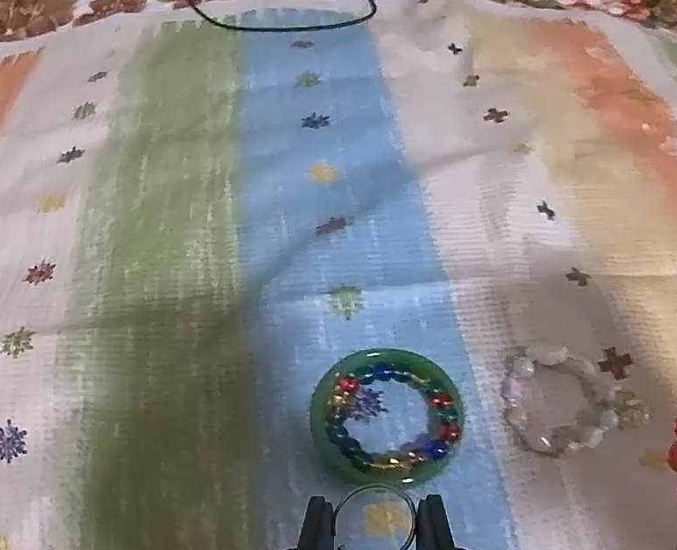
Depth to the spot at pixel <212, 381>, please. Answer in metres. 0.262 m
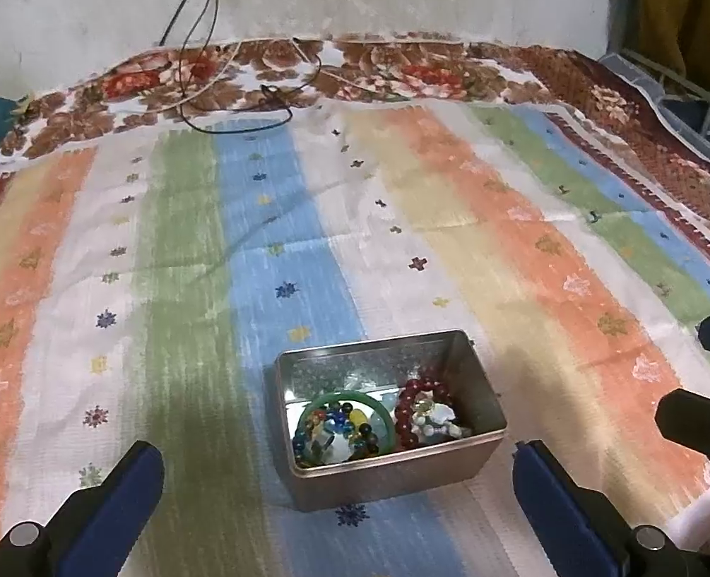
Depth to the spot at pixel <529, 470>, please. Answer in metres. 0.097 m
